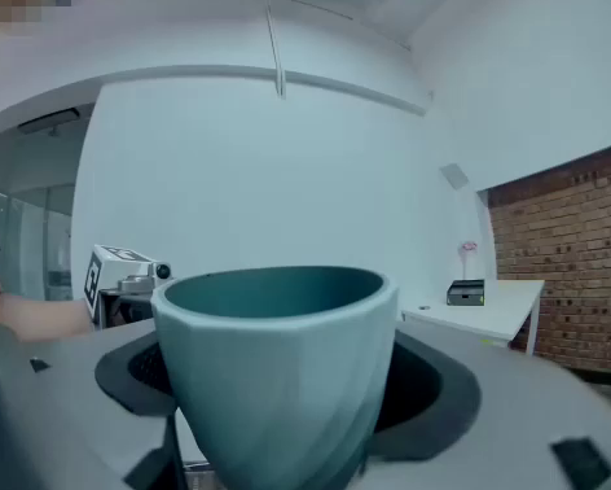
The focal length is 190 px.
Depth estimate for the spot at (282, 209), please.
81.7cm

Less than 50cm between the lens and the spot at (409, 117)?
nope

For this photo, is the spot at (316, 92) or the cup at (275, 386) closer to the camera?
the cup at (275, 386)

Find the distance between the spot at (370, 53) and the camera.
101.7cm

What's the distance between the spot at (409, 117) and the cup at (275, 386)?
164.4cm

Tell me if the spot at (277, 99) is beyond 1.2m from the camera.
nope

